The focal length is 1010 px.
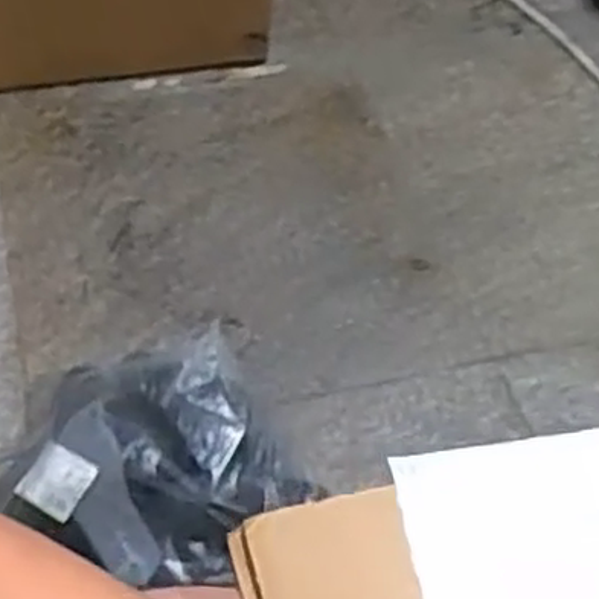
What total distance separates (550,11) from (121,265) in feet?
3.35

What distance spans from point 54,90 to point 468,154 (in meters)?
0.70

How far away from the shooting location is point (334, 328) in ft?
4.59

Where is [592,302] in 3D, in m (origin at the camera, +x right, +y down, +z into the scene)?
(0.420, 0.003, 1.467)

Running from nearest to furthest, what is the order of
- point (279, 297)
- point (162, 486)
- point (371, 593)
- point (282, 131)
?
point (371, 593) < point (162, 486) < point (279, 297) < point (282, 131)

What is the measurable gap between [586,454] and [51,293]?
37.18 inches

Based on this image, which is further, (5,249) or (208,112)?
(208,112)

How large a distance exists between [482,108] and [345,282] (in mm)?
451

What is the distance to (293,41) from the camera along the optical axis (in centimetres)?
173.8

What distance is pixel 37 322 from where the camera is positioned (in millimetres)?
1385

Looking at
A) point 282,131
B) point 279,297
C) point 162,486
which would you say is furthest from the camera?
point 282,131

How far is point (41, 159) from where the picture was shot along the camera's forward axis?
153.9cm

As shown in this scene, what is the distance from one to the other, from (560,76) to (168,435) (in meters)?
1.05

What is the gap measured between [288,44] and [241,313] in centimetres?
55.9

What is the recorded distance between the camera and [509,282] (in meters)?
1.46

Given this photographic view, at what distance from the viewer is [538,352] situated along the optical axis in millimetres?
1420

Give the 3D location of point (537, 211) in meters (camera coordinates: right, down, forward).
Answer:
(0.360, -0.134, 1.536)

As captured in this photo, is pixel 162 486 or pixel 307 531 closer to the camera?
pixel 307 531

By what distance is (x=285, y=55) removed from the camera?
5.646ft

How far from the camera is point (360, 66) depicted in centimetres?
169.9

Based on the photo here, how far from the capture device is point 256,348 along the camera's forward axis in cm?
135.1

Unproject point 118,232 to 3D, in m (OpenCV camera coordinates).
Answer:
(-0.271, -0.100, 1.505)

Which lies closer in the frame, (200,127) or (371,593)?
(371,593)
